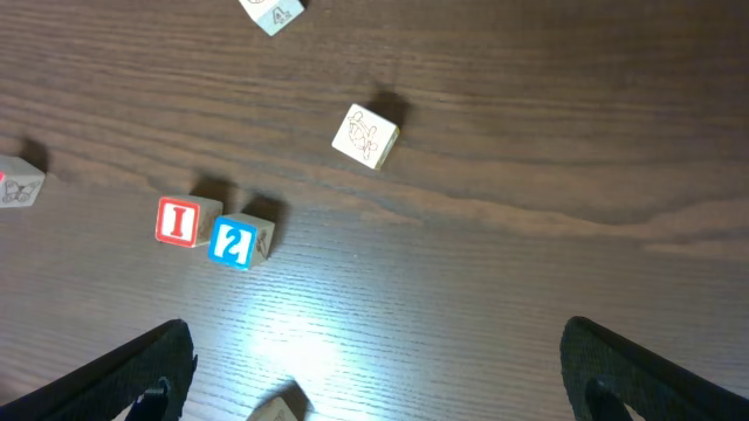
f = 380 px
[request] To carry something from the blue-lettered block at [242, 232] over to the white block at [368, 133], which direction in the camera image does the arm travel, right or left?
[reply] right
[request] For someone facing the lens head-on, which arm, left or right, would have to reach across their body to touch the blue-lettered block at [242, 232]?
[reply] left
